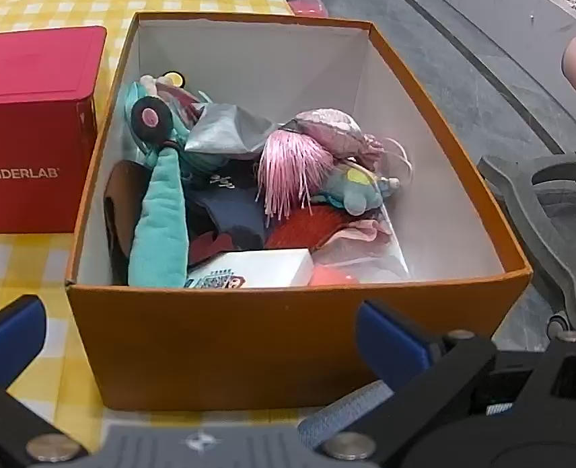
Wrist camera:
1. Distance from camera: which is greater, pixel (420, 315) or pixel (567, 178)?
pixel (567, 178)
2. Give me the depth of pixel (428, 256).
approximately 0.331 m
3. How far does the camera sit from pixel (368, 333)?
approximately 0.135 m
